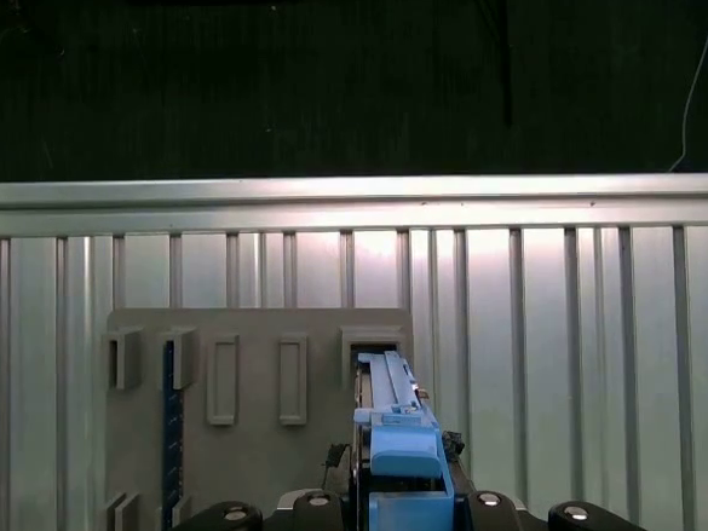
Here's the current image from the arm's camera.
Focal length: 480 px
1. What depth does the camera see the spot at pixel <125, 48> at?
1.169 metres
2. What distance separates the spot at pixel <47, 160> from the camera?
1.160 metres
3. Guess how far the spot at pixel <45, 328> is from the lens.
0.332 metres
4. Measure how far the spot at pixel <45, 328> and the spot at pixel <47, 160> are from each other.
1.026 metres
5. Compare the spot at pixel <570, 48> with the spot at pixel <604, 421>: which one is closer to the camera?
the spot at pixel <604, 421>
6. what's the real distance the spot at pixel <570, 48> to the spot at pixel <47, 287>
1.257 metres
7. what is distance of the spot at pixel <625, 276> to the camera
0.336 metres
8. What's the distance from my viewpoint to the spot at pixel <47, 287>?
0.332 metres
